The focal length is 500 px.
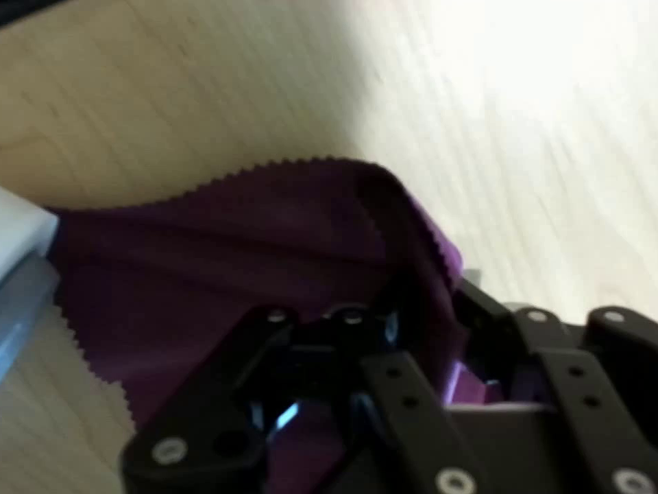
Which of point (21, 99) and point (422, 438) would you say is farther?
point (21, 99)

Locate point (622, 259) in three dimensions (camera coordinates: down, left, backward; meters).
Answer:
(0.004, -0.104, -0.178)

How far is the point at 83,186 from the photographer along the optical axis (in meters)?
0.145

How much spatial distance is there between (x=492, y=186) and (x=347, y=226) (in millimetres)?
49

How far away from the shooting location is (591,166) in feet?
0.541

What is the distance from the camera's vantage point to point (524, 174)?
16.2 cm

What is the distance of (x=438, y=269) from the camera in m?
0.153

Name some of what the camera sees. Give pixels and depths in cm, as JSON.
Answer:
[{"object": "tan desk", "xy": [550, 136], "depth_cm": 16.0}, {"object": "purple cloth", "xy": [249, 240], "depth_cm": 15.5}]

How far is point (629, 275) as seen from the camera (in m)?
0.180

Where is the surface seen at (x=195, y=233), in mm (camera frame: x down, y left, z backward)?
(-4, 40, -152)

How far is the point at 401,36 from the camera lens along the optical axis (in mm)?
144

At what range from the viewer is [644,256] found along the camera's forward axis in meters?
0.179

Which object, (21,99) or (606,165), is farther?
(606,165)

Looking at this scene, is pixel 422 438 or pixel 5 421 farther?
pixel 5 421

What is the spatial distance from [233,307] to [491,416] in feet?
0.296

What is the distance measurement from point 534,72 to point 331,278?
0.290ft

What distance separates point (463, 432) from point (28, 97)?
0.444 feet

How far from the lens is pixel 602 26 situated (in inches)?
5.93
